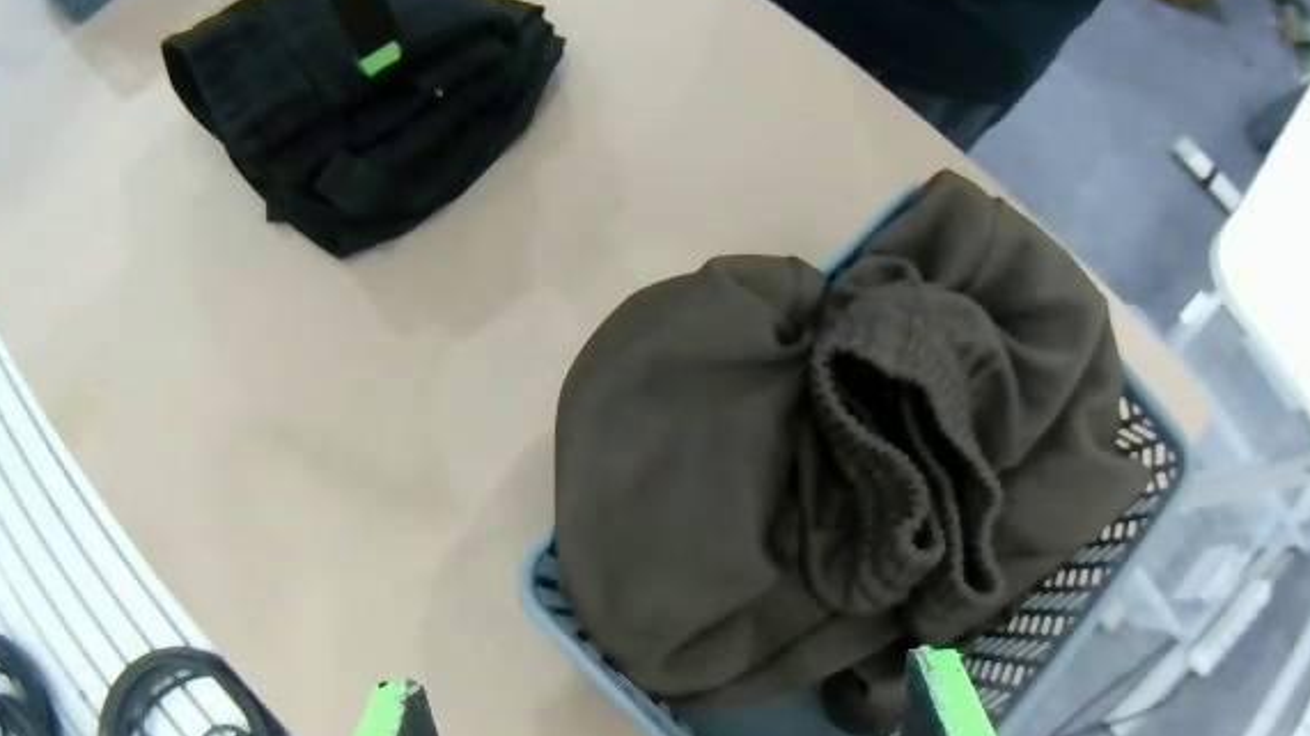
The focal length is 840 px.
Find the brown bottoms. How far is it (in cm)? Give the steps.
Pixel: (824, 464)
Edges: (667, 277), (994, 622)
Size in pixels = sqrt((994 - 667)^2 + (622 - 277)^2) = 475 px
Physical size: about 22.1 cm
Depth = focal length * physical size / size in pixels = 840 * 22.1 / 475 = 39.1 cm
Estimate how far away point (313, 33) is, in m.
0.434
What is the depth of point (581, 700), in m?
0.471
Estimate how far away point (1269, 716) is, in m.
1.459
